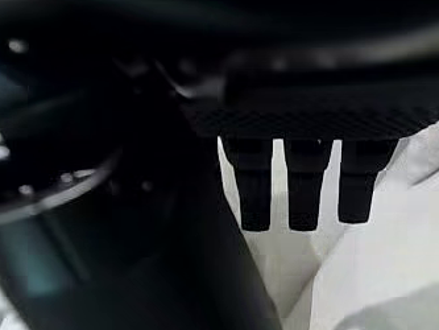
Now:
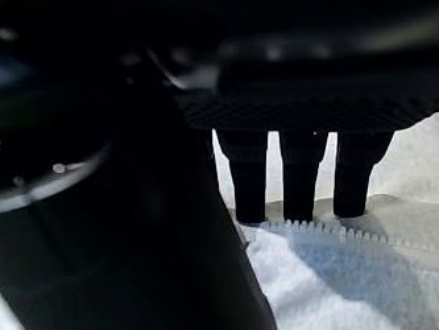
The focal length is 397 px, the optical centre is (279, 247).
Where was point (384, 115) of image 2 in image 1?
on the gripper
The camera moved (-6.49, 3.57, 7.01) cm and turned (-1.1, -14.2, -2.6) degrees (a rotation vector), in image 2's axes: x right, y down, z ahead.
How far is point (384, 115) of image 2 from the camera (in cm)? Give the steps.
Match in image 1: it moves with the camera, so can't triangulate
Depth: about 6.8 cm
